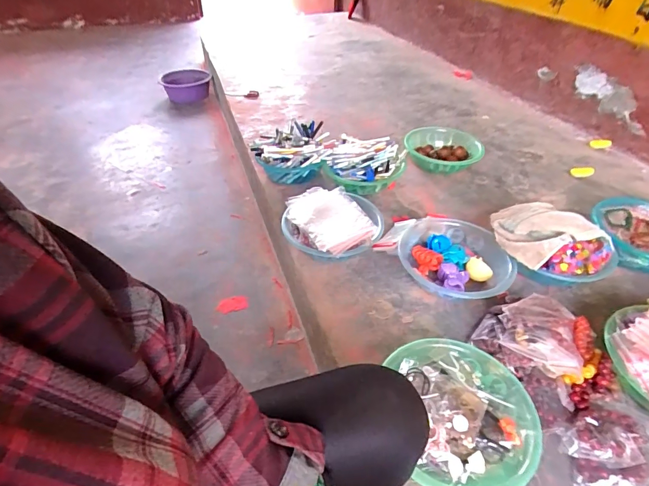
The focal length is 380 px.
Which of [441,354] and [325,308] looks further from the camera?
[325,308]

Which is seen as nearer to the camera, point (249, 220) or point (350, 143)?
point (350, 143)

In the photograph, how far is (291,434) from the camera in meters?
0.359

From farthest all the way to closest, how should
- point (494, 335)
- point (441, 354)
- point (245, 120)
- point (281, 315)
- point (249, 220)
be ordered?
point (245, 120) → point (249, 220) → point (281, 315) → point (494, 335) → point (441, 354)

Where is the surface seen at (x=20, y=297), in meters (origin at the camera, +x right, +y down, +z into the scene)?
(-0.146, 0.026, 0.179)

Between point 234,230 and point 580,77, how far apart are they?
130.0 centimetres

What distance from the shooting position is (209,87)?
223.0 cm

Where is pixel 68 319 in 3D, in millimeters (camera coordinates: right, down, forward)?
(-133, 39, 194)

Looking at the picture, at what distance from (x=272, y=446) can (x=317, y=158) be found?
0.849 meters

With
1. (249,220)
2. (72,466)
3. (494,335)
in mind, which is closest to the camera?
(72,466)

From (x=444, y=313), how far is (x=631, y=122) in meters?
1.024

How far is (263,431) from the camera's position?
1.151ft

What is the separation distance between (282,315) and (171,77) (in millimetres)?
1953

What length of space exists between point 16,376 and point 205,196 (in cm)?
137.0

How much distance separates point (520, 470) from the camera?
0.533 meters

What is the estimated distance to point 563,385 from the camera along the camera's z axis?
2.119ft

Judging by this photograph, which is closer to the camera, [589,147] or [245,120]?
[589,147]

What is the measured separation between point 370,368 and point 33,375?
35.0cm

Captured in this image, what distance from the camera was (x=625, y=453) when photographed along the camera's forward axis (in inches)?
22.16

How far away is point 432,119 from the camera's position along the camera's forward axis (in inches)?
57.03

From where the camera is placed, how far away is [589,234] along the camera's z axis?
32.22 inches

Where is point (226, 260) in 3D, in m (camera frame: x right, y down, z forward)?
(-0.313, 0.056, 1.208)

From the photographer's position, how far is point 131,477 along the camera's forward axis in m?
0.187
